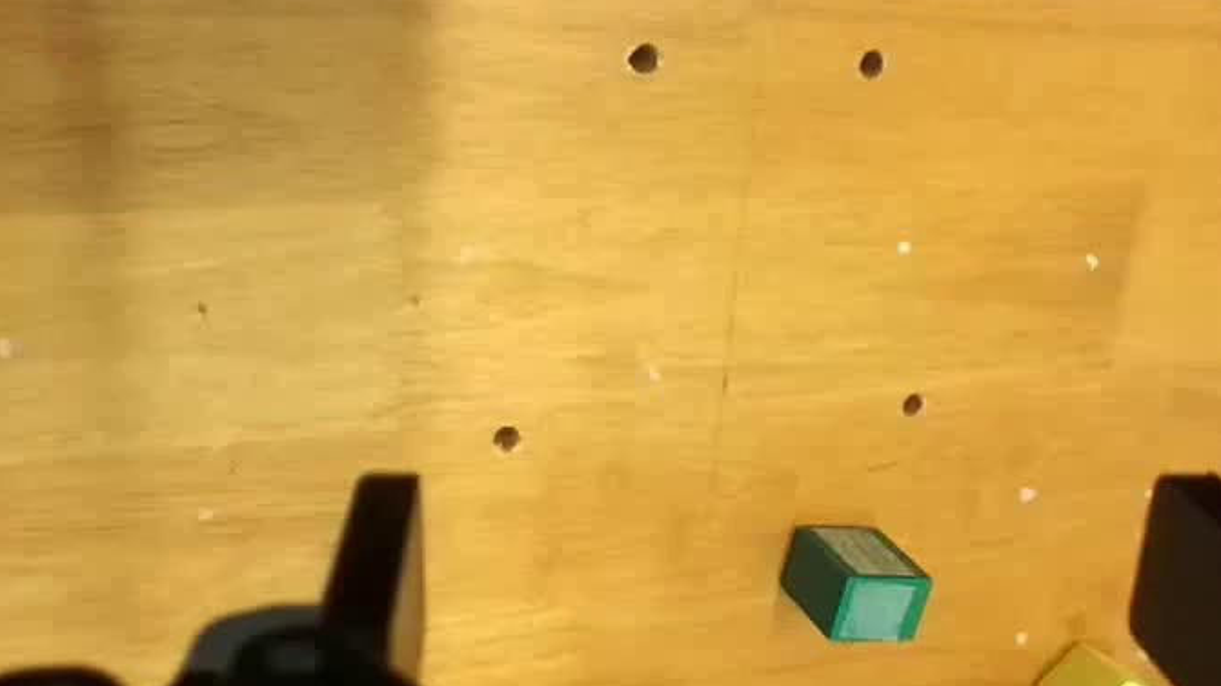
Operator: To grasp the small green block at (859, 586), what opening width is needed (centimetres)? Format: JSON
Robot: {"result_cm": 5.7}
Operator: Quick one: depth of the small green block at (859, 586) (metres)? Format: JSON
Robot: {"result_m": 0.487}
